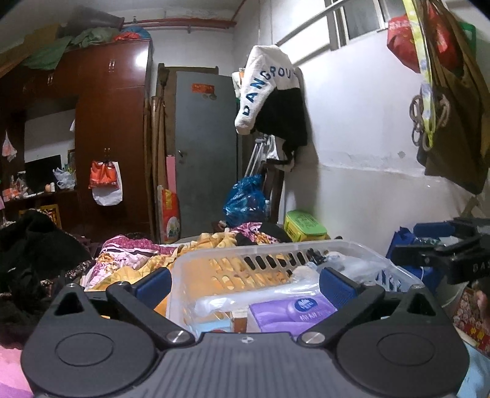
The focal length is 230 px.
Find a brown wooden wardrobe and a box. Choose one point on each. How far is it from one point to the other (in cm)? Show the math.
Brown wooden wardrobe: pixel (106, 79), depth: about 166.4 cm
Box: pixel (302, 227), depth: about 122.1 cm
Offset across the image: about 223.5 cm
Depth offset = 166.4 - 122.1 = 44.3 cm
Distance = sqrt(offset across the image^2 + depth offset^2) = sqrt(223.5^2 + 44.3^2) = 227.8 cm
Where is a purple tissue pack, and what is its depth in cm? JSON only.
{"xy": [293, 315], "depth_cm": 19.7}
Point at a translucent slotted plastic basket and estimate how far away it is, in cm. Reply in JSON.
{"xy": [211, 271], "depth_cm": 30.3}
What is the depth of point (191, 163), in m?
2.510
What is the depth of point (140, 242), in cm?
113.5
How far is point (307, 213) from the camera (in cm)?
136.5
